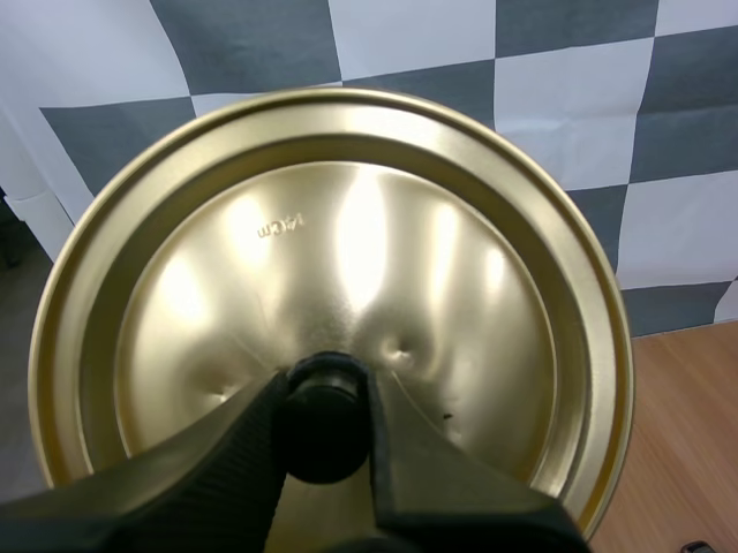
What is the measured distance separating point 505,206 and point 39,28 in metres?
0.470

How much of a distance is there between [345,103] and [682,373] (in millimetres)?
621

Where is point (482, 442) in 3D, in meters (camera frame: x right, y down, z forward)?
(0.035, 0.056, 0.150)

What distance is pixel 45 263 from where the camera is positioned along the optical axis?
2.360 metres

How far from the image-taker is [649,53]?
448 mm

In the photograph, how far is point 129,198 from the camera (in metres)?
0.146

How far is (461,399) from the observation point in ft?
0.497

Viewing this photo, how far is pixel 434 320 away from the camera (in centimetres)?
15.2

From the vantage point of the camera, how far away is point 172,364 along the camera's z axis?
152 mm

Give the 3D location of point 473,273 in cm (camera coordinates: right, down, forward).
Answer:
(3.3, -0.1, 15.3)

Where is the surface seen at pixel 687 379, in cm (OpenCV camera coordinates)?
(40.0, 13.4, 57.2)

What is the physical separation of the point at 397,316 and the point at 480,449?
0.053m

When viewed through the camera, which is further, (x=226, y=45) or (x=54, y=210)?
(x=54, y=210)

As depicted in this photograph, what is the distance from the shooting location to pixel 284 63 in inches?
17.10

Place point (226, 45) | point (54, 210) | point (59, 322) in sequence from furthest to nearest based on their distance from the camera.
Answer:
1. point (54, 210)
2. point (226, 45)
3. point (59, 322)

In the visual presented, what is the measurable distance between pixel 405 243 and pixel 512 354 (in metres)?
0.053

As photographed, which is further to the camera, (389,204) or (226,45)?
(226,45)

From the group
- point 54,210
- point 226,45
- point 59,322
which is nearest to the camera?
point 59,322

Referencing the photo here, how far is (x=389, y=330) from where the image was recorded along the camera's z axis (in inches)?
5.95

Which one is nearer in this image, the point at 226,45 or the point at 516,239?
the point at 516,239

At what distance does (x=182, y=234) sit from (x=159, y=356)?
0.043 metres

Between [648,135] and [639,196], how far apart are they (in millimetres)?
73

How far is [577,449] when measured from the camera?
14.5 centimetres
